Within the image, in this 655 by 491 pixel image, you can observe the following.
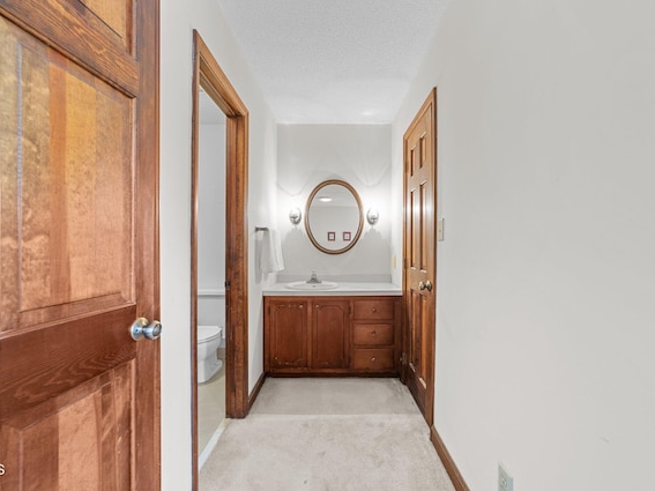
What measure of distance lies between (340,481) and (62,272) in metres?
1.61

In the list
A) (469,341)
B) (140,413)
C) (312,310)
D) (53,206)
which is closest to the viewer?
(53,206)

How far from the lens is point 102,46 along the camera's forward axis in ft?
2.92

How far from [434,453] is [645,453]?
1509 mm

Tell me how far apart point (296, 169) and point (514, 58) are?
2699mm

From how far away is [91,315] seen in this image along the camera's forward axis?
2.86 ft

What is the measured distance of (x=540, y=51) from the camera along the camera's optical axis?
1061 millimetres

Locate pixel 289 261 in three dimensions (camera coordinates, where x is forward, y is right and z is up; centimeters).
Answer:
(377, -39, -16)

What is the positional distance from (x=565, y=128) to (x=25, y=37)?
47.4 inches

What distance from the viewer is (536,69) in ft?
3.55

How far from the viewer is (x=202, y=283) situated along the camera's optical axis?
3.94 metres

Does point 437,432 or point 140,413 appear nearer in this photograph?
point 140,413

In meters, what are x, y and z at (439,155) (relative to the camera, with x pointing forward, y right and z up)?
(2.12, 0.65, 0.52)

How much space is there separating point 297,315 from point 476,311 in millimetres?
1868

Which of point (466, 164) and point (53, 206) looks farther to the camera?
point (466, 164)

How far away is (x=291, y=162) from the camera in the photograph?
3742 millimetres

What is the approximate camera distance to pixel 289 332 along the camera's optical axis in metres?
3.16

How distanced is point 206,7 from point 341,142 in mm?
2104

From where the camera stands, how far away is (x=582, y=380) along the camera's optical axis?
0.87 metres

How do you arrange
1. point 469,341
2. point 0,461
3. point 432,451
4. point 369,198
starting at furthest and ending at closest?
point 369,198 > point 432,451 > point 469,341 > point 0,461

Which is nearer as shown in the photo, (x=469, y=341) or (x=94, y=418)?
(x=94, y=418)

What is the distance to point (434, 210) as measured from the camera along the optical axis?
2.16 meters

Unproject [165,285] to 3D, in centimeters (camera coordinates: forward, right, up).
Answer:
(133, -58, -14)
